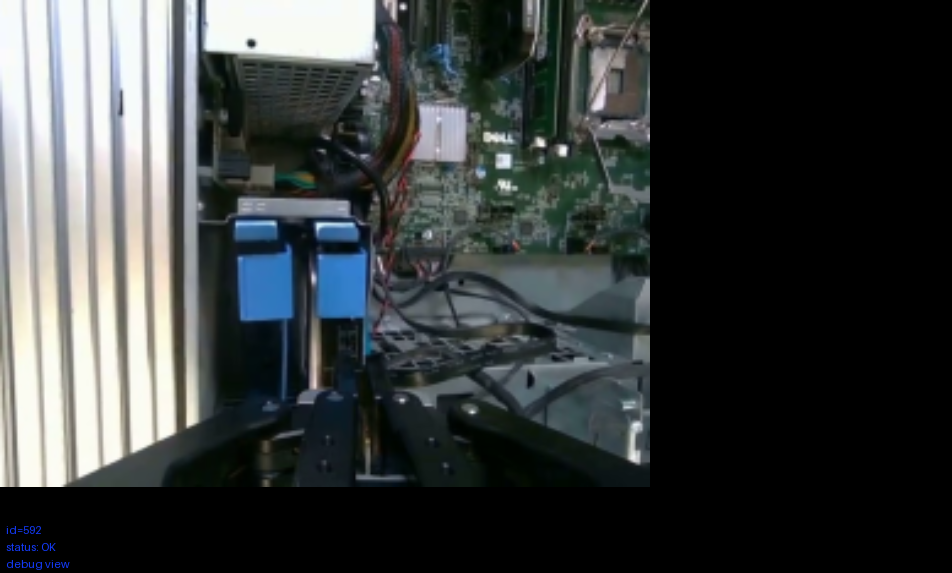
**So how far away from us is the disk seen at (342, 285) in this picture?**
about 0.161 meters

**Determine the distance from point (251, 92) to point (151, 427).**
about 0.254 meters

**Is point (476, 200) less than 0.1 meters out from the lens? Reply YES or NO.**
NO

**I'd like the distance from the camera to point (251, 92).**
about 0.180 meters

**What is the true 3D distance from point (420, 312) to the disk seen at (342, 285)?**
about 0.184 meters

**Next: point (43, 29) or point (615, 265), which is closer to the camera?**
point (43, 29)

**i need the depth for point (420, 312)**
about 0.327 meters

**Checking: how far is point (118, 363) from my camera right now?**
about 0.291 meters

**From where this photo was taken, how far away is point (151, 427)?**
about 0.297 meters

